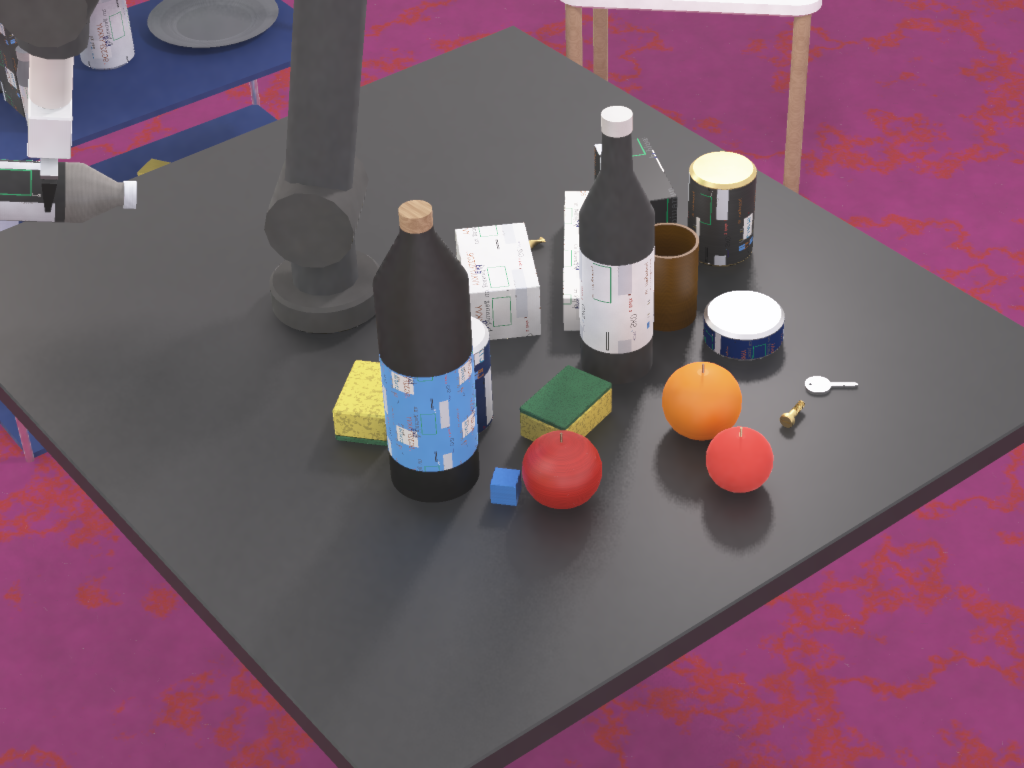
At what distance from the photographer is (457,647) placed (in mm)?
1720

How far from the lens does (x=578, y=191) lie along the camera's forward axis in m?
2.211

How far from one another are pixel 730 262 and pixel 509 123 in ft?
1.342

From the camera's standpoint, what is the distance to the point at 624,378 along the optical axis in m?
2.001

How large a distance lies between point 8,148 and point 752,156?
4.811 feet

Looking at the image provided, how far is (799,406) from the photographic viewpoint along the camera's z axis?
1950mm

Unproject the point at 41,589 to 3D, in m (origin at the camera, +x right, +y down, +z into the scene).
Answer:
(-0.680, 0.297, 2.787)

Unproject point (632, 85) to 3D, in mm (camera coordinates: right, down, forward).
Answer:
(241, -597, 3855)

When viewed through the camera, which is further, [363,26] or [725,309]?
[725,309]

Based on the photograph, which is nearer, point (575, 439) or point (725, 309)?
point (575, 439)

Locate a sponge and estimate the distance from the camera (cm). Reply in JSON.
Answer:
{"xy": [566, 404], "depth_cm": 192.2}

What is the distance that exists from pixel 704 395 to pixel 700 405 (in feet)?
0.035

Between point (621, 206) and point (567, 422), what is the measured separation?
21.8cm

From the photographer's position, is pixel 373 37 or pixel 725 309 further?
pixel 373 37

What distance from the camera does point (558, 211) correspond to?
226.0cm

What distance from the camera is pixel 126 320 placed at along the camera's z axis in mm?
2120

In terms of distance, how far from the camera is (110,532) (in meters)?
2.877

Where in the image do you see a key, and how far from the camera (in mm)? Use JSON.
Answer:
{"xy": [824, 385], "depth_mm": 1986}

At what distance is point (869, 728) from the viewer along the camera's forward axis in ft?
8.309
